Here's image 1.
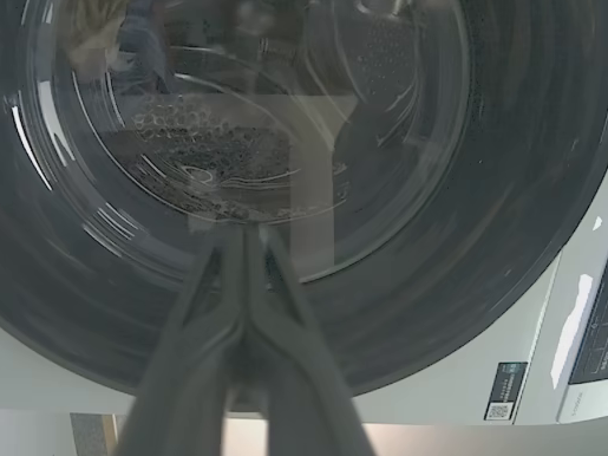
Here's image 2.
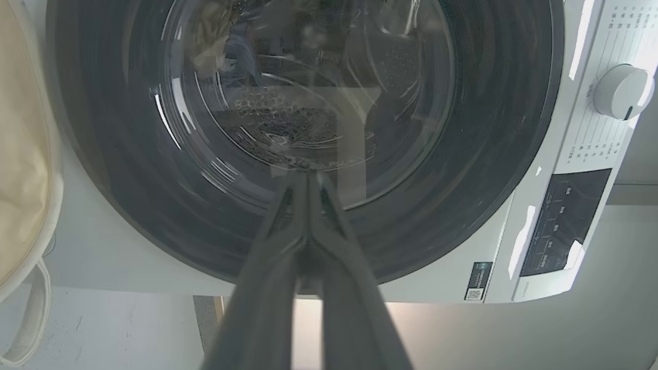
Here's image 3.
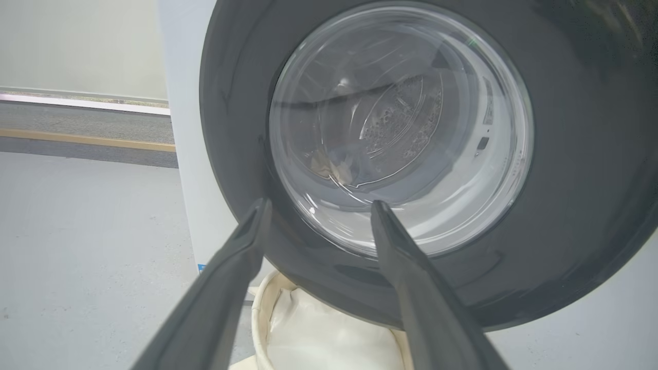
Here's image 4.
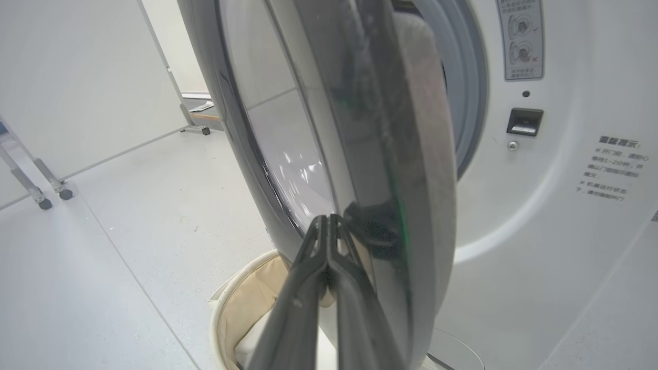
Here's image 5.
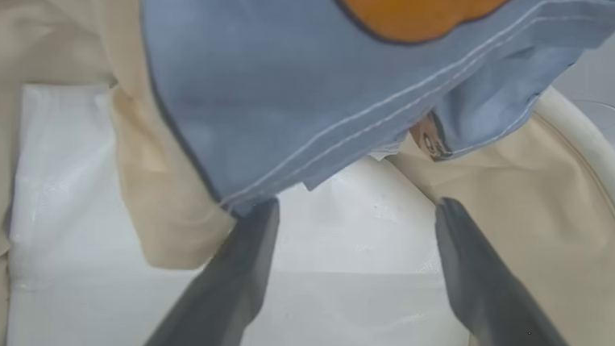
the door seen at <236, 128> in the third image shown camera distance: 35.9 cm
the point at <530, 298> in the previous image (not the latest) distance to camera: 27.3 cm
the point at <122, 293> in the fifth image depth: 23.8 cm
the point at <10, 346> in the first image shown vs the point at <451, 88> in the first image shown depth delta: 10.1 cm
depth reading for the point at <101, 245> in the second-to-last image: 99.4 cm
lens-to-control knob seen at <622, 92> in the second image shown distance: 41.3 cm
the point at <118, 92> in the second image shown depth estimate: 36.0 cm
